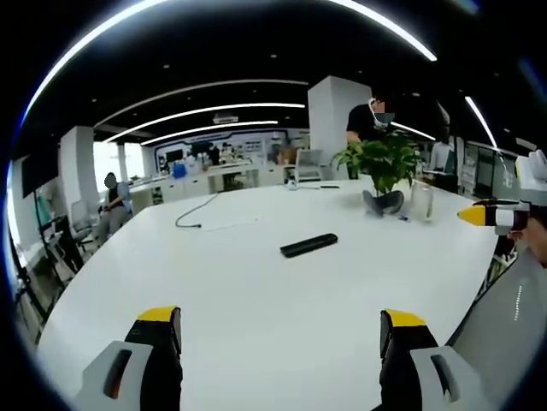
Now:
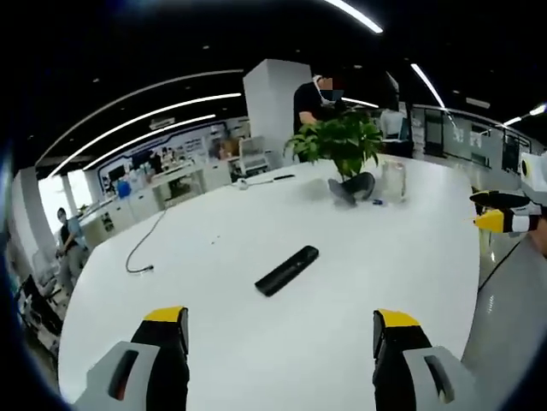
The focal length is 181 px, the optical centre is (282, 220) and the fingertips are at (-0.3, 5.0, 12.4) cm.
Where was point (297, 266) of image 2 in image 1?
[317, 243]
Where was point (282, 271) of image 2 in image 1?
[304, 244]
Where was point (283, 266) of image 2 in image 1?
[306, 241]
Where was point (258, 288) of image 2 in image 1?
[281, 251]
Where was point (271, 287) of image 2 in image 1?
[292, 252]
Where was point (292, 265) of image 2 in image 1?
[314, 242]
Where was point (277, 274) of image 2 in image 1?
[299, 245]
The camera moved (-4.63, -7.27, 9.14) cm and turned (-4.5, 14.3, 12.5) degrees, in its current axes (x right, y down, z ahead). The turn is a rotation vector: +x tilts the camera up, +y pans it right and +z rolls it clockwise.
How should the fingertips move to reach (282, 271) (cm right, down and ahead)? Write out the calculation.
Match in image 1: (304, 244)
Lens distortion: small
Corrected for the turn = (304, 244) rotated by (4.5, -14.3, -12.5) degrees = (262, 229)
Disparity in y = 229 - 271 = -42 px
Pixels from centre = 229 - 220 = 9 px
Depth = (focal length × move down - pixels from centre × move ahead) / disparity = (181 × (-7.27) - 9 × 9.14) / (-42) = (-1315.87 - 82.26) / (-42) = -1398.13 / (-42) = 33.3 cm
Right of the camera ≈ -0.1 cm
Down from the camera ≈ 9.7 cm
From the fingertips = (right, down, depth) - fingertips = (-0.1, 9.7, 33.3) - (-0.3, 5.0, 12.4) = (0.2, 4.7, 20.9) cm
If I closed now, would that point be between the fingertips? no
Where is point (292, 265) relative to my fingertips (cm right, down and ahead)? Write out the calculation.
Match in image 1: (314, 242)
Lens distortion: small
Corrected for the turn = (314, 242) rotated by (4.5, -14.3, -12.5) degrees = (271, 225)
Disparity in y = 225 - 265 = -40 px
Pixels from centre = 225 - 220 = 5 px
Depth = (focal length × move down - pixels from centre × move ahead) / disparity = (181 × (-7.27) - 5 × 9.14) / (-40) = (-1315.87 - 45.7) / (-40) = -1361.57 / (-40) = 34.0 cm
Right of the camera ≈ 1.9 cm
Down from the camera ≈ 8.7 cm
From the fingertips = (right, down, depth) - fingertips = (1.9, 8.7, 34.0) - (-0.3, 5.0, 12.4) = (2.2, 3.7, 21.6) cm
If I closed now, would that point be between the fingertips? no
